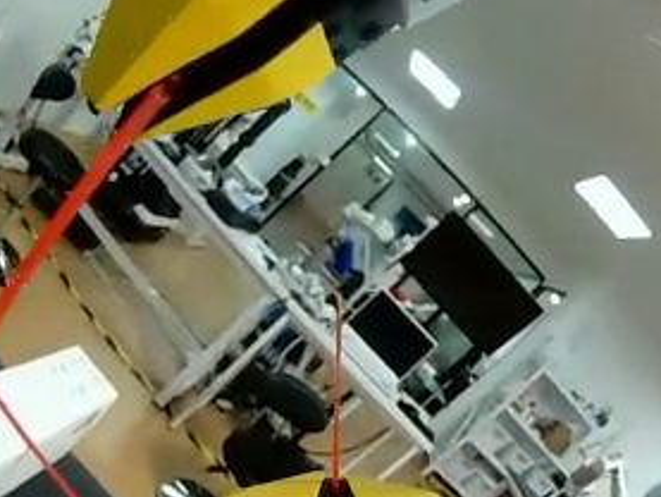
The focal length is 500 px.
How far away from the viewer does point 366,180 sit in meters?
5.638

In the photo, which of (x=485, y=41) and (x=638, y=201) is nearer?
(x=638, y=201)

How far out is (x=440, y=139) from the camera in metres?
5.499

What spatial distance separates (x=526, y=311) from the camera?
83.03 inches

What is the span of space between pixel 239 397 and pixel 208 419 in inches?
11.37

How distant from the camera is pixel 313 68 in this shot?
0.362ft

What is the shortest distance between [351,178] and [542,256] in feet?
7.898

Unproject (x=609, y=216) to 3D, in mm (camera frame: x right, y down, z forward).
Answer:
(2178, -262, 3506)

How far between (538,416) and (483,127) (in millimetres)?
2784

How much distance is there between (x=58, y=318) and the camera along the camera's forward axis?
184.1cm

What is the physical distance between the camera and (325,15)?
97 mm

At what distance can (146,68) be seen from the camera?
0.273 feet

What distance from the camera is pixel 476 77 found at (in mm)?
3792

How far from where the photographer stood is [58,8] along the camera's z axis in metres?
2.381

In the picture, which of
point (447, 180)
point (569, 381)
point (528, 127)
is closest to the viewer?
point (528, 127)

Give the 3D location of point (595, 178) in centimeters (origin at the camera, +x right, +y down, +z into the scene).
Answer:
(192.7, -52.2, 329.2)

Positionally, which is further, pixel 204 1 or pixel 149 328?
pixel 149 328

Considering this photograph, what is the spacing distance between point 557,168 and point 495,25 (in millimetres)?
1405

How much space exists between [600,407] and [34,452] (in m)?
5.131

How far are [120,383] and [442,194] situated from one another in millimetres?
4238

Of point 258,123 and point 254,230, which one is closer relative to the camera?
point 254,230

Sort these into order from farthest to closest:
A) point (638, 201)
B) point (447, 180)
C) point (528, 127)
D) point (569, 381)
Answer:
point (447, 180)
point (569, 381)
point (528, 127)
point (638, 201)

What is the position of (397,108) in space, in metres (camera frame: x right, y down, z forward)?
(0.777, -1.635, 5.712)
